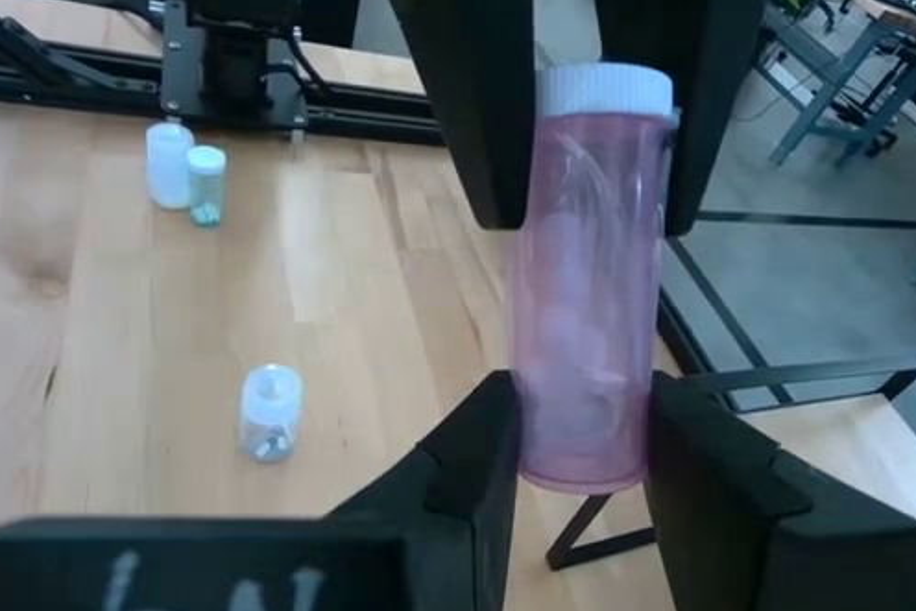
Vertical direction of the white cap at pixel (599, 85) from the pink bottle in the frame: up
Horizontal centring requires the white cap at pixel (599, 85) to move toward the left.
